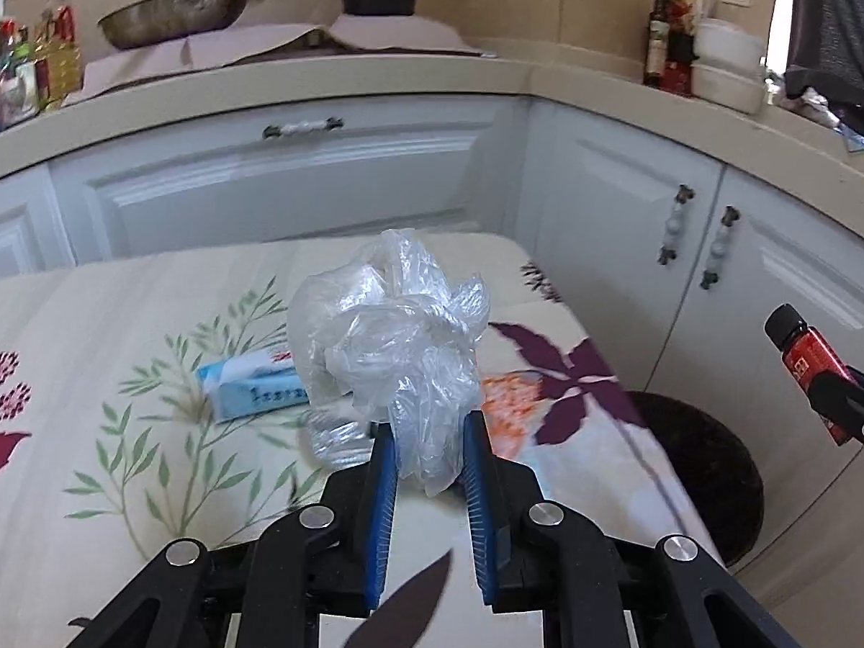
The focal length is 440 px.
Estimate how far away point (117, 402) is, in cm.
24.0
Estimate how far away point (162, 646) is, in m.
0.042
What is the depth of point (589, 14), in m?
0.723
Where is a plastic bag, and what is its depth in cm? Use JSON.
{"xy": [381, 330], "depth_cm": 11.3}
